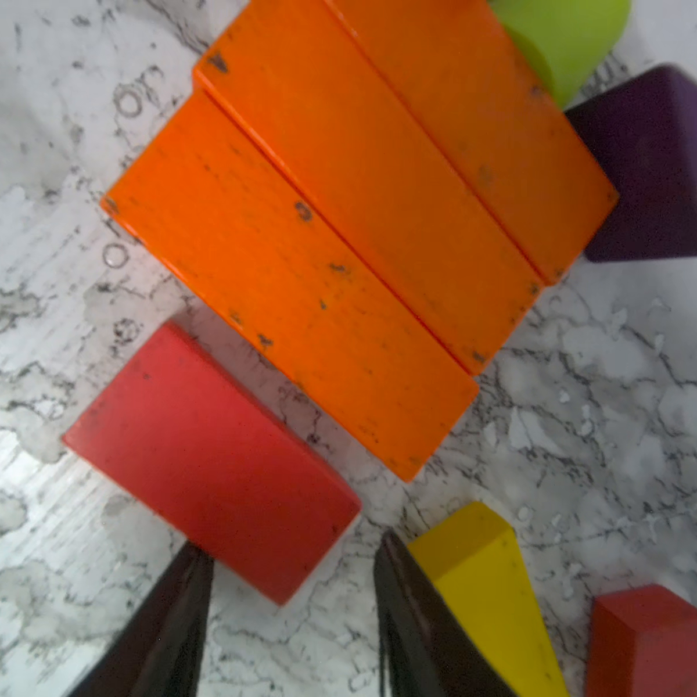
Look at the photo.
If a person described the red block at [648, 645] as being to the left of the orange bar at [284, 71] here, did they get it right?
no
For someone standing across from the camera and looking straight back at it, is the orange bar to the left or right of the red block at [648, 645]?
right
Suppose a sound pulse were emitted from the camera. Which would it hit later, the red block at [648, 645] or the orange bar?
the red block
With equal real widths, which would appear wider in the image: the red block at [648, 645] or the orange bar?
the orange bar
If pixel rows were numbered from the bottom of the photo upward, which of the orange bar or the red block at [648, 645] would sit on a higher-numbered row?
the orange bar
